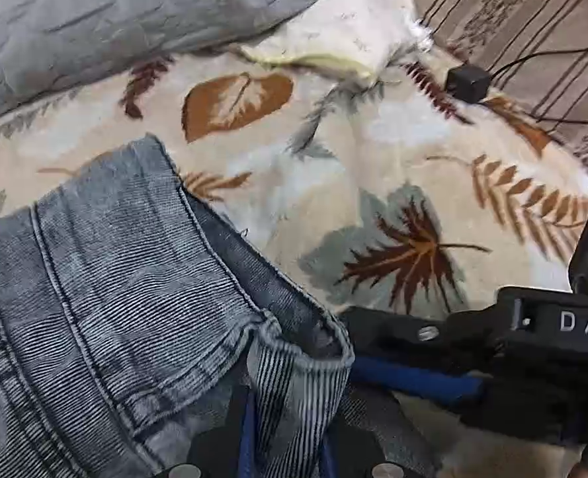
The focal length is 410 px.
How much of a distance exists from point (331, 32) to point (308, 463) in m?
0.482

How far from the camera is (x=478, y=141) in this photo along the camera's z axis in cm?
39.3

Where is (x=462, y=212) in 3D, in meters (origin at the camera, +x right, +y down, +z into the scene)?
(0.135, -0.024, 0.309)

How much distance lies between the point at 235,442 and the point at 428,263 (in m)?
0.213

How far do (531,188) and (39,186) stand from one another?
17.64 inches

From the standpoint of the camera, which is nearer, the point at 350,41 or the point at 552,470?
the point at 552,470

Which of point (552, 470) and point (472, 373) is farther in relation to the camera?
point (552, 470)

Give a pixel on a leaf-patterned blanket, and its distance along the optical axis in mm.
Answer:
[348, 168], 296 mm

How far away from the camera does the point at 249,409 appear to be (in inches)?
4.01

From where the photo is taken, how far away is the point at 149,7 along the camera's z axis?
40.0cm

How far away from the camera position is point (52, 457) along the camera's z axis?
0.337 feet

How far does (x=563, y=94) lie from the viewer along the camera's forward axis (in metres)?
0.431

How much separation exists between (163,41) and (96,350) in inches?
17.39

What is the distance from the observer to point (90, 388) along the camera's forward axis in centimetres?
11.8

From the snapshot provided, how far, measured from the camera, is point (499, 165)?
0.365m

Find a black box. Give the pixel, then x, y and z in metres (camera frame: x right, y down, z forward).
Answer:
[467,82], at (0.219, -0.204, 0.457)

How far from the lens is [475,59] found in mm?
536

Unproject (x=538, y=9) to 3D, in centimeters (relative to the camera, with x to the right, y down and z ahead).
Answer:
(35.7, -35.3, 45.1)

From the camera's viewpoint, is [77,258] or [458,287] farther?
[458,287]
